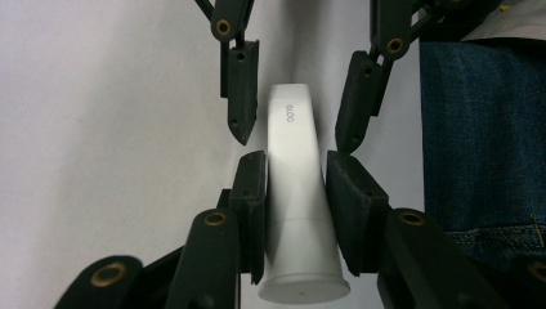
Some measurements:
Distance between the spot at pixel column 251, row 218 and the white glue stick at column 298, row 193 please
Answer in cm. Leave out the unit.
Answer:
1.7
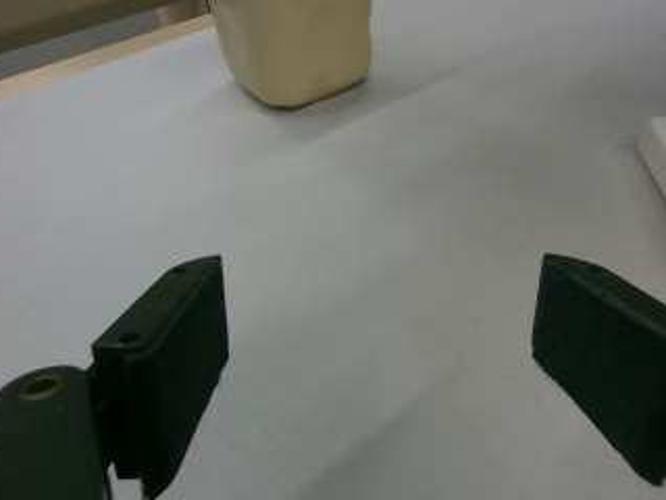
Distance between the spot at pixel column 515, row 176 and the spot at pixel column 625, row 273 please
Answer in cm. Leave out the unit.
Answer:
7.4
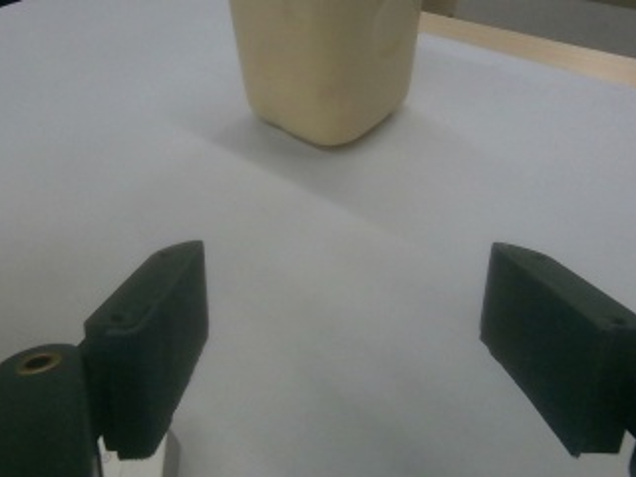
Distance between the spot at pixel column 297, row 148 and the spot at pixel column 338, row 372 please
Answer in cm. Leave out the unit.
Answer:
14.4
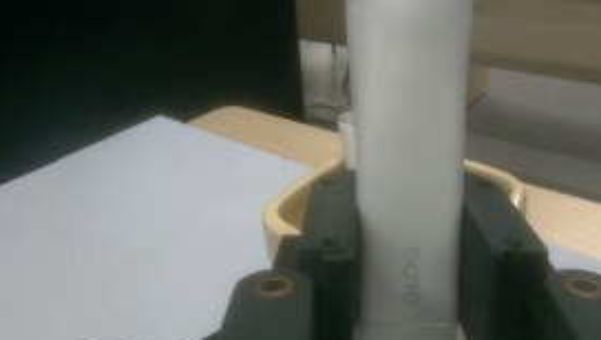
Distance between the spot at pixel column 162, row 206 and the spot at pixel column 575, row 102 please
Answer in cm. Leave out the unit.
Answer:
206.0
